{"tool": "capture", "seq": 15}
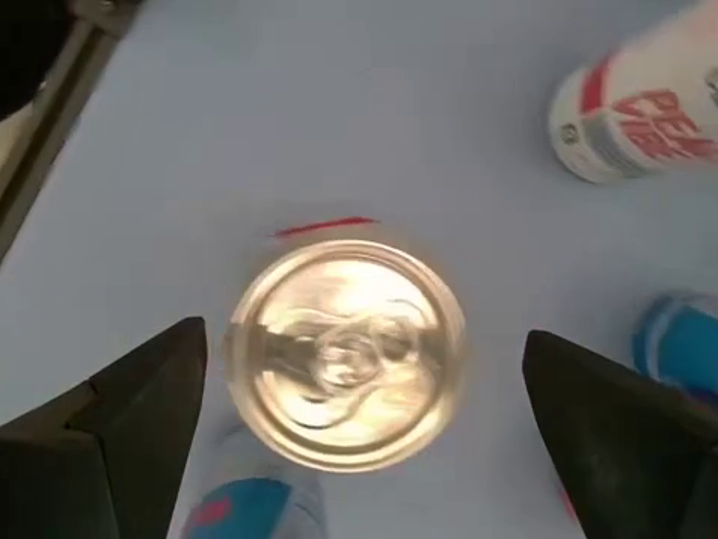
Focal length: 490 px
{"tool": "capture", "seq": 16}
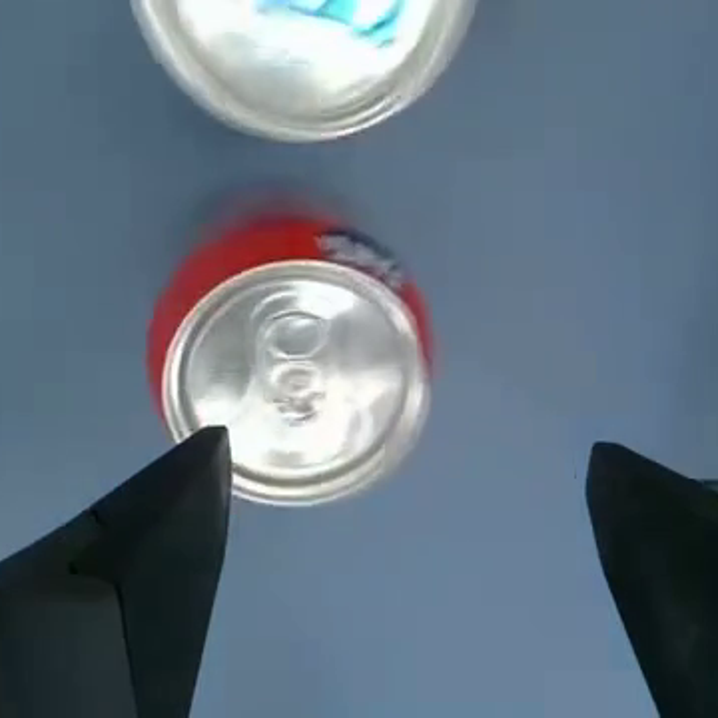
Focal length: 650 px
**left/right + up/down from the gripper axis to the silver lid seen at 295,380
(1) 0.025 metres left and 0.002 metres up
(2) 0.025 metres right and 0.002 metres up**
(1) 0.025 metres left and 0.002 metres up

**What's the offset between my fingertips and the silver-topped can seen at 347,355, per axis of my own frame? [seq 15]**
0.006 metres left, 0.007 metres down and 0.012 metres forward

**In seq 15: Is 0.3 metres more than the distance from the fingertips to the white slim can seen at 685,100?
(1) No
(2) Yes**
(2) Yes

